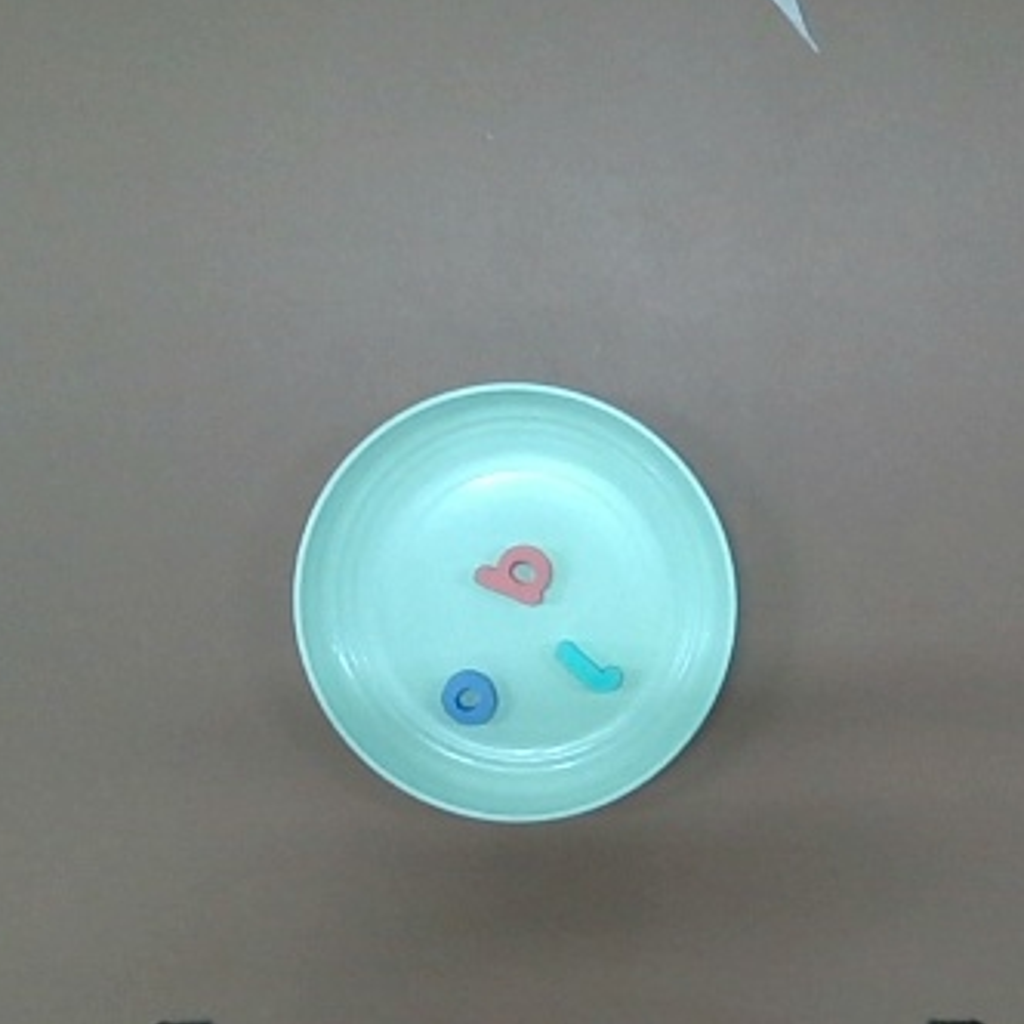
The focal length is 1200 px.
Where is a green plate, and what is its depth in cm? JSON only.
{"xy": [513, 590], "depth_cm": 54.9}
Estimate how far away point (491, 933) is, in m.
0.578
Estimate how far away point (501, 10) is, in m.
0.528
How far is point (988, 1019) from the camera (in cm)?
58.4
